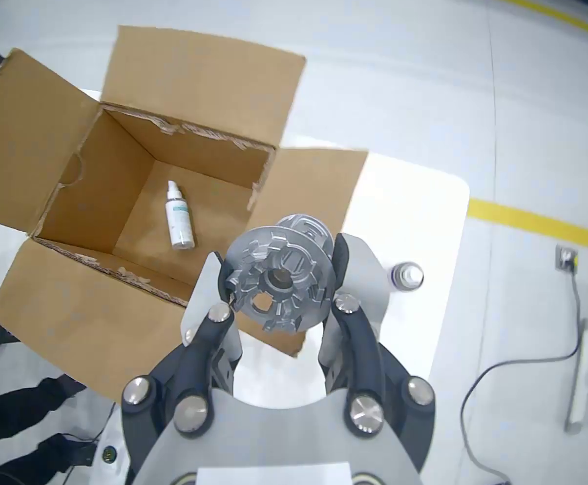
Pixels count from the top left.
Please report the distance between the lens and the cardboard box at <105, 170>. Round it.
about 0.39 m

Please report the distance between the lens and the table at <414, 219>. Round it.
about 0.45 m

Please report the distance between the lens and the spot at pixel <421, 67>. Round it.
about 1.24 m

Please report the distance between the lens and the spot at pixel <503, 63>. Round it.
about 1.23 m

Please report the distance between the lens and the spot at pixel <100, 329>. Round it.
about 0.27 m

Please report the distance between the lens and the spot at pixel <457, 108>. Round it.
about 1.18 m

